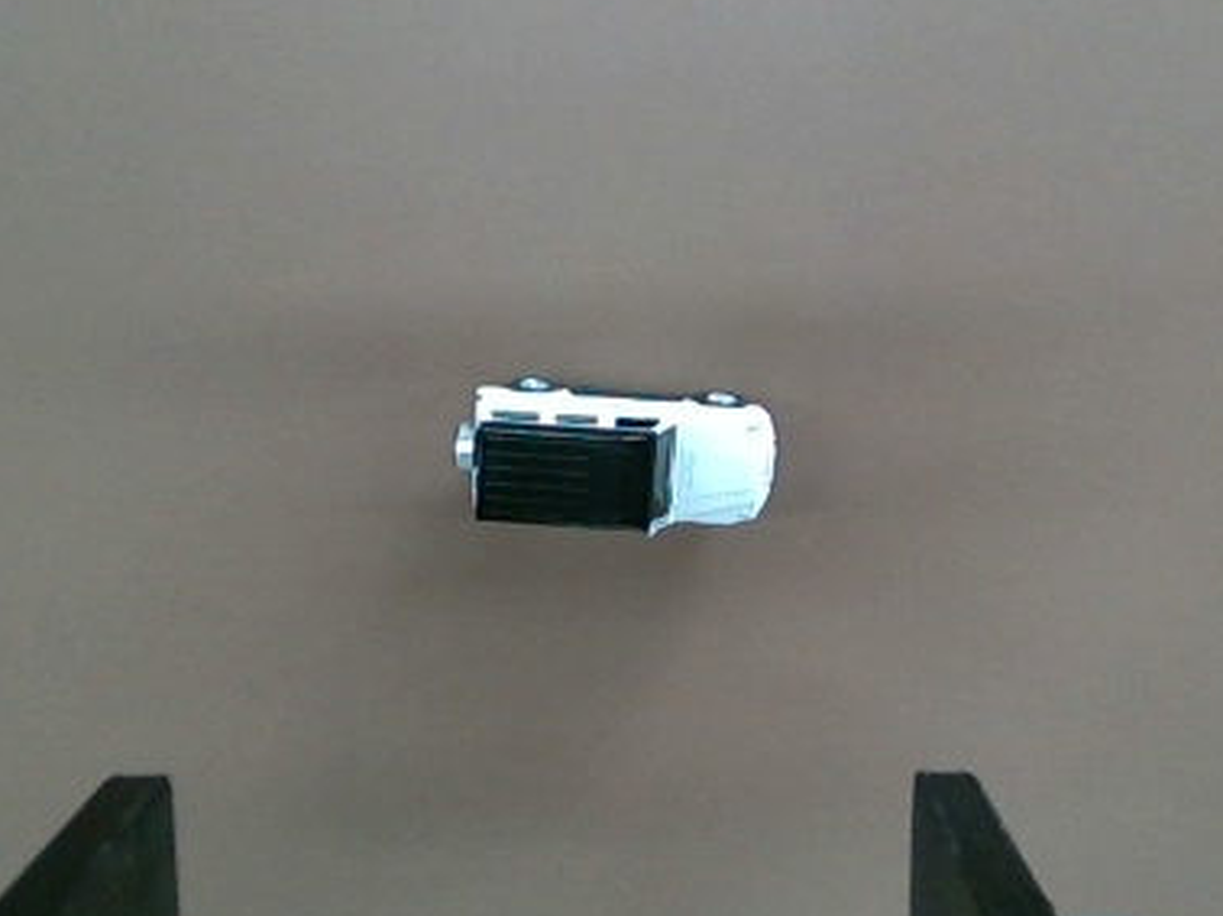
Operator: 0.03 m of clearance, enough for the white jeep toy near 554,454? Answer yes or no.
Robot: no
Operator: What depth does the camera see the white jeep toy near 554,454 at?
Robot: 49.6 cm
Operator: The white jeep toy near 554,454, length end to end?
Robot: 13.0 cm
